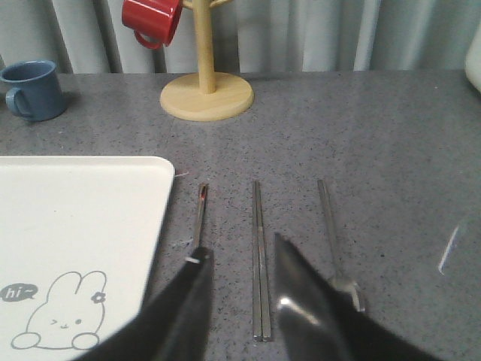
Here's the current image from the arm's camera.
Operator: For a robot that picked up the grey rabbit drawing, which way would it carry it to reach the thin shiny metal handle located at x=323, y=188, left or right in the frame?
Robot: right
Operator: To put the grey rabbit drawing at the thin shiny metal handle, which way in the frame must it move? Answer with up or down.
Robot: up
